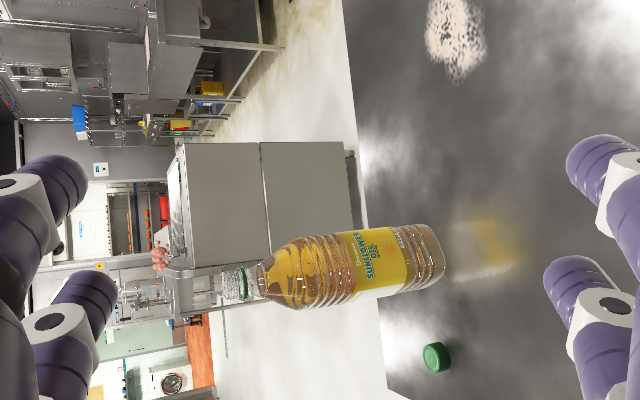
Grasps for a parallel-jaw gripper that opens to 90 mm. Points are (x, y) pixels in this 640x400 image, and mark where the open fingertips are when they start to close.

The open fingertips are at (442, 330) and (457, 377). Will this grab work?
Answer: No

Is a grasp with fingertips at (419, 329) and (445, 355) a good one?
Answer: No

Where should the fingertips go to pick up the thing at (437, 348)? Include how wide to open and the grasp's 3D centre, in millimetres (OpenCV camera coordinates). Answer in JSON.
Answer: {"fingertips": [[432, 334], [447, 379]], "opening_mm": 57, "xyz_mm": [157, 205, 570]}

